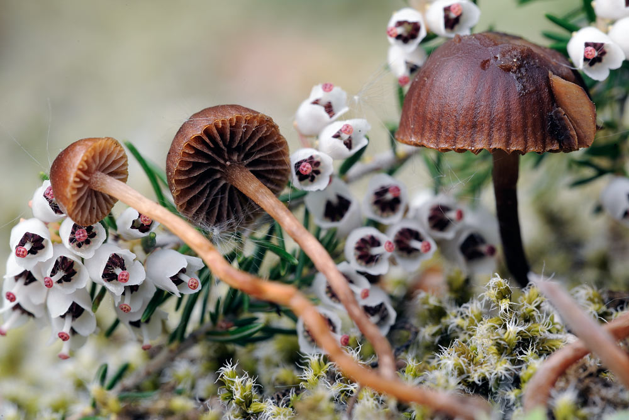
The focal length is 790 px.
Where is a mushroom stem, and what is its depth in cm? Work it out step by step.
Position in the image: (316, 257)
Edge pixels: (238, 164), (395, 370)
Size in pixels = √((395 − 238)² + (370 − 164)²) = 259 px
Physical size ≈ 1.9 cm
Depth = focal length × physical size / size in pixels = 790 × 1.9 / 259 = 5.8 cm
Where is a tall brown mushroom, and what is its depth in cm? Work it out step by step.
Position in the image: (243, 179)
Edge pixels: (187, 120), (394, 371)
Size in pixels = √((394 − 187)² + (371 − 120)²) = 325 px
Physical size ≈ 2.5 cm
Depth = focal length × physical size / size in pixels = 790 × 2.5 / 325 = 6.1 cm
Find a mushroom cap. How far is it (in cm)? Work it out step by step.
Position in the image: (497, 98)
Edge pixels: (407, 94), (592, 104)
Size in pixels = √((592 − 407)² + (104 − 94)²) = 185 px
Physical size ≈ 1.4 cm
Depth = focal length × physical size / size in pixels = 790 × 1.4 / 185 = 6.0 cm
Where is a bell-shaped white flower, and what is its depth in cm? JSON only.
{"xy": [71, 318], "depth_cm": 6.6}
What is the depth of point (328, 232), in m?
0.074
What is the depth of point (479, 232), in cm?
7.8
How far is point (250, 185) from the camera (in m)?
0.062
